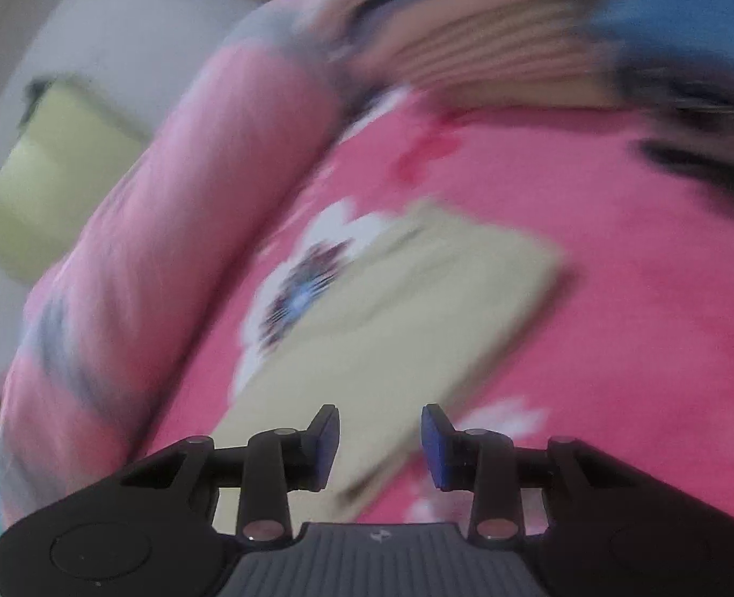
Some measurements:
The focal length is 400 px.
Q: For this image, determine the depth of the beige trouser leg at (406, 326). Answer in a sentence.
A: By my estimate, the beige trouser leg at (406, 326) is 24.0 cm from the camera.
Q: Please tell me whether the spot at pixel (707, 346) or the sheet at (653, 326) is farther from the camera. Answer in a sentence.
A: For the spot at pixel (707, 346) versus the sheet at (653, 326), the deeper object is the sheet at (653, 326).
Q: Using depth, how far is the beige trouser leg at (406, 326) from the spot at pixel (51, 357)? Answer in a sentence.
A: Measured in 3D, the distance from the beige trouser leg at (406, 326) to the spot at pixel (51, 357) is 55.8 cm.
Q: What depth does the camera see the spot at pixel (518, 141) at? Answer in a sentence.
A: The camera sees the spot at pixel (518, 141) at a depth of 27.4 cm.
